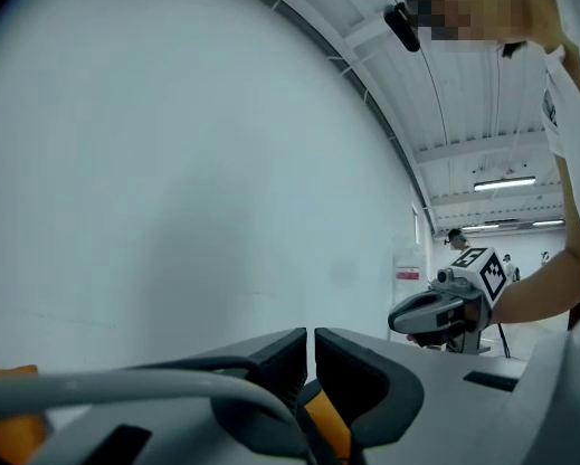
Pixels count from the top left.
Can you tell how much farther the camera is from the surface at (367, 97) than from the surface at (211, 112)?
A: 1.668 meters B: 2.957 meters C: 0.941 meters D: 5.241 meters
C: 0.941 meters
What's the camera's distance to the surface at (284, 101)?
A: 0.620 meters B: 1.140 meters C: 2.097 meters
A: 0.620 meters
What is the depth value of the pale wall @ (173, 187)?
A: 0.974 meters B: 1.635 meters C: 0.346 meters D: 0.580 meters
C: 0.346 meters
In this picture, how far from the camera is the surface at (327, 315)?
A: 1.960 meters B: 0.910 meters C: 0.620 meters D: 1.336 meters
C: 0.620 meters
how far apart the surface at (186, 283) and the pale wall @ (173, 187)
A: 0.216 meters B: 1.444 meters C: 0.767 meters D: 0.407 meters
A: 0.216 meters
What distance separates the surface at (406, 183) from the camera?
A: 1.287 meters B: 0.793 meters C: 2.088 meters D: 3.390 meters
C: 2.088 meters
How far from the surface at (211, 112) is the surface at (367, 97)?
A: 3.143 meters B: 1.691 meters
B: 1.691 meters
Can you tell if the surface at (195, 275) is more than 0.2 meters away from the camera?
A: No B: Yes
B: Yes
